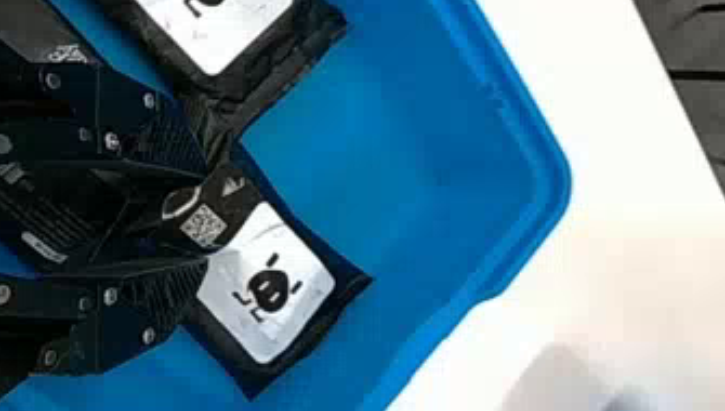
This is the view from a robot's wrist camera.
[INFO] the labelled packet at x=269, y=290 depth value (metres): 0.226
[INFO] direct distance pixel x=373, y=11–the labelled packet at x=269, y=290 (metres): 0.145
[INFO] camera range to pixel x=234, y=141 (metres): 0.226
